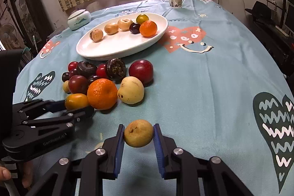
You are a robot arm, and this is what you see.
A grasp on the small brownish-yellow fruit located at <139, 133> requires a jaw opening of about 26 mm.
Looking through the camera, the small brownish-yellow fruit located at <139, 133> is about 104 mm away.
